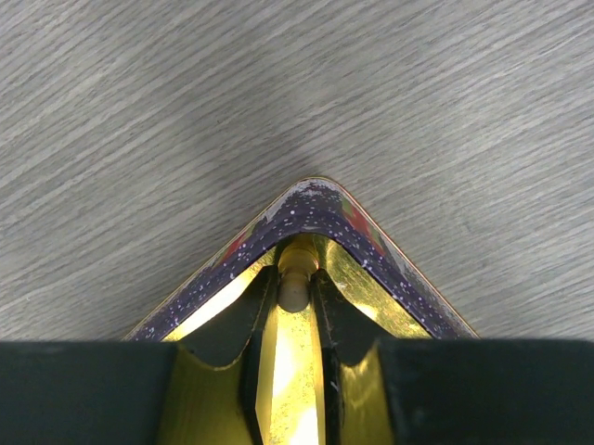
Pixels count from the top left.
### The spot at (x=214, y=149) nearer to the lens than the spot at (x=150, y=357)? Return a boolean.
False

### Give an estimate of the distance between the spot at (x=150, y=357) and the spot at (x=277, y=112).
About 12.2 cm apart.

### Determine the distance from the spot at (x=214, y=149) to the spot at (x=101, y=104).
About 4.5 cm apart.

### Give me the depth of the spot at (x=277, y=112).
The spot at (x=277, y=112) sits about 14.5 cm away.

### please estimate depth for the spot at (x=92, y=93)
Looks like 14.8 cm.

### How far is the spot at (x=403, y=105) from me, looking through this camera?
About 14.0 cm.

### Distance of the spot at (x=487, y=218) relative to the spot at (x=92, y=93)?
Close to 15.4 cm.

### Give the depth of the spot at (x=487, y=218) relative to the camera.
It's about 15.0 cm away.

